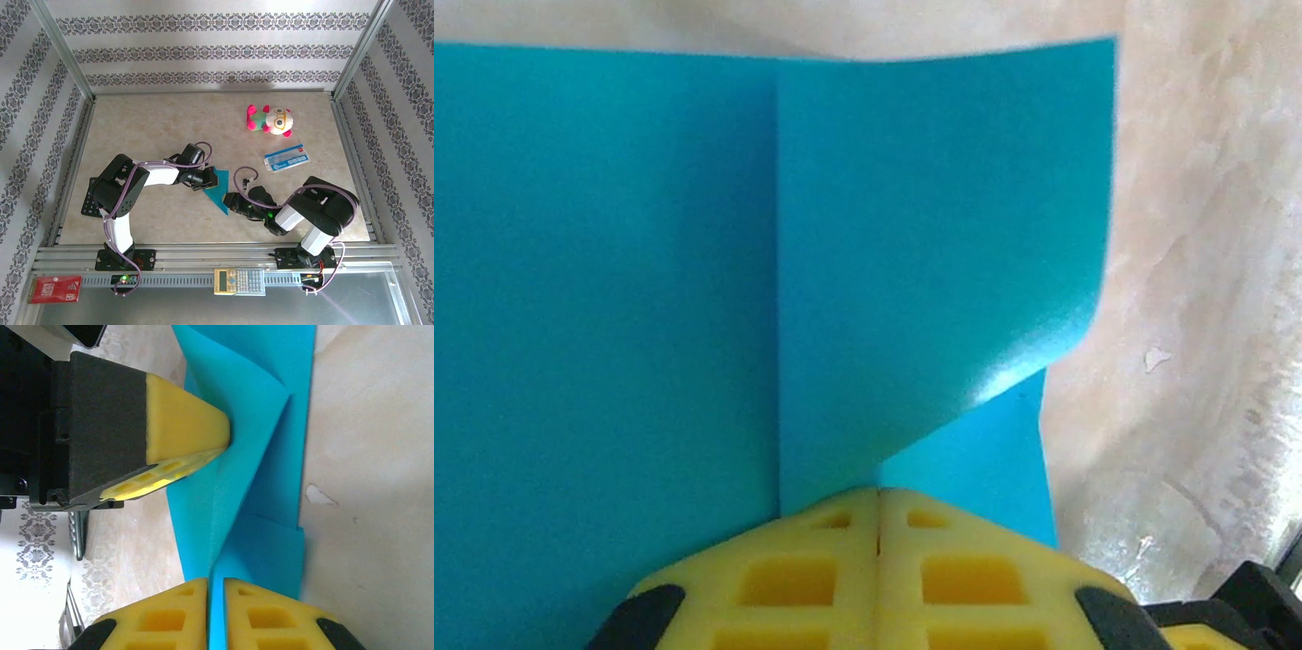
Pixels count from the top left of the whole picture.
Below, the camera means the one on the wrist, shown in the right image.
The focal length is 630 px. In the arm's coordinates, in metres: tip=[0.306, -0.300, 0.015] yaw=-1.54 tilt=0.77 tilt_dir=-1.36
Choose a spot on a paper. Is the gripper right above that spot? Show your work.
Paper: pixel (930, 224)
Where the gripper would land: (874, 517)
Gap right in the picture ≈ 0.006 m
Gap up in the picture ≈ 0.045 m
Picture right, in the arm's axes = (cos(yaw), sin(yaw)) = (cos(-1.54), sin(-1.54)) = (0.031, -1.000)
Picture up, in the arm's axes = (-sin(yaw), cos(yaw)) = (1.000, 0.031)
Move = gap right × picture right + gap up × picture up = 0.006 × (0.031, -1.000) + 0.045 × (1.000, 0.031) = (0.045, -0.005) m
Target = tip + move = (0.306, -0.300) + (0.045, -0.005) = (0.351, -0.305) m
Distance to move = √(0.045² + (-0.005)²) = 0.045 m
Lined up (within 0.02 m)? 0.045 ≥ 0.02, so no
